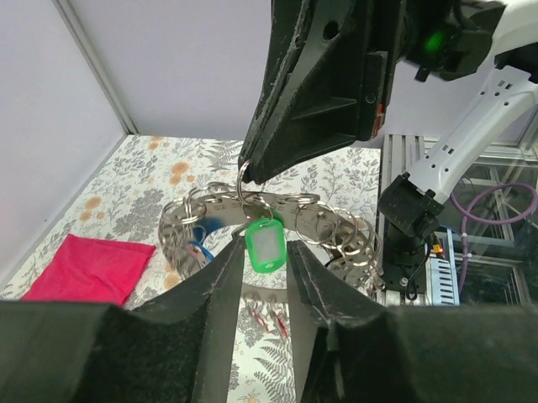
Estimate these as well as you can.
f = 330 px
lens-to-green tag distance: 160 millimeters
